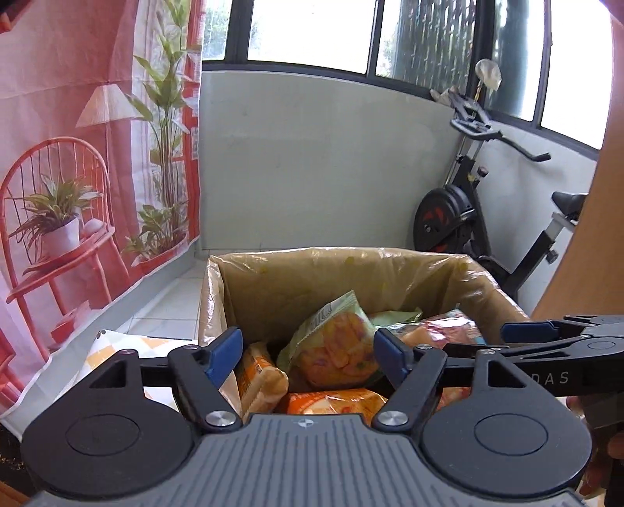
[INFO] point (279, 305) depth from viewpoint: 29 centimetres
[INFO] the narrow orange pack at (259, 376) depth (from camera): 20 centimetres
[INFO] camera-nearest of the green pack at (335, 343) and the black exercise bike at (460, 218): the green pack
[INFO] camera-to-point (499, 365) distance: 8 centimetres
[INFO] range to the pink printed backdrop at (78, 156): 58 centimetres
[INFO] nearest pick (the cardboard box at (339, 256), point (178, 246)): the cardboard box at (339, 256)
